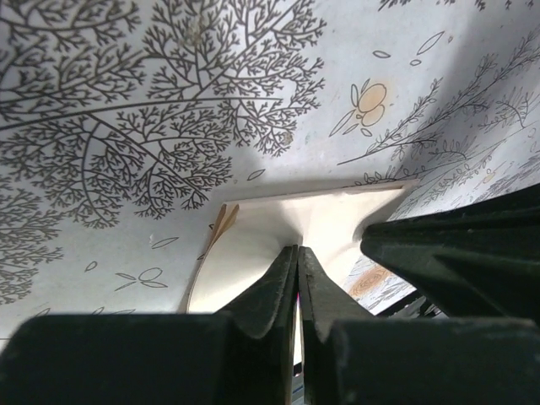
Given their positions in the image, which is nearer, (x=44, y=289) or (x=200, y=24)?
(x=200, y=24)

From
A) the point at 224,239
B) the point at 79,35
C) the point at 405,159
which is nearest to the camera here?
the point at 79,35

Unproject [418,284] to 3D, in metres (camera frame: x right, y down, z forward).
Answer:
(0.068, 0.038, 0.161)

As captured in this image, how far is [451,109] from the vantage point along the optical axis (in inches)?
5.17

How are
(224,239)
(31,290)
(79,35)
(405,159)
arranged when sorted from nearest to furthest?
(79,35) → (31,290) → (224,239) → (405,159)

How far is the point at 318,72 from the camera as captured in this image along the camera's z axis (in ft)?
0.290

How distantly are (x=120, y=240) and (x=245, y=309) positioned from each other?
0.133 ft

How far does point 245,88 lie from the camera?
8.2 centimetres

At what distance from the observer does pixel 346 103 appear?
0.101 m

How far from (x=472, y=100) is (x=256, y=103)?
3.79 inches

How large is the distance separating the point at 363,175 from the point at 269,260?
0.164 ft

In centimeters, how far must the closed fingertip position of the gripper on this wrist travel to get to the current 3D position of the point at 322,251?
2.3

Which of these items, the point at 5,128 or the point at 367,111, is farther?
the point at 367,111

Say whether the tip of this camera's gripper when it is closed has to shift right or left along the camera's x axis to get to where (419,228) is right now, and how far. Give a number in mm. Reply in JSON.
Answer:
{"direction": "right", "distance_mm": 54}

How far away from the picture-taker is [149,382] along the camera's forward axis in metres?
0.031

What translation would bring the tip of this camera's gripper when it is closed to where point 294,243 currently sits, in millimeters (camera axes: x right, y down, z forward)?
(-1, -4, -2)

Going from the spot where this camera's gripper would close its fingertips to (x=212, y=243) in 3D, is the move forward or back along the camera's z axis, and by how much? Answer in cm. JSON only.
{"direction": "back", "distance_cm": 3.0}

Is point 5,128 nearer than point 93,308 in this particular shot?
Yes

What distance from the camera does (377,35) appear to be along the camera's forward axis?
0.089 metres

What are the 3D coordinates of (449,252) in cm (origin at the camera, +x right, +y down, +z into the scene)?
(7.2, 2.0, 13.9)

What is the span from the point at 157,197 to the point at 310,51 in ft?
0.168

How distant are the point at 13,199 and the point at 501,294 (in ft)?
0.523

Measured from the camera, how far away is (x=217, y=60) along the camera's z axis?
0.243 feet

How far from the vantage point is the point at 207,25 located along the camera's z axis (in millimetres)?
68

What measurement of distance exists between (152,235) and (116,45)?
54 millimetres

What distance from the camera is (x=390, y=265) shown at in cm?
16.5

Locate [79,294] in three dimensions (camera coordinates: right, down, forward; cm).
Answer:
(-5.4, 2.6, 10.6)
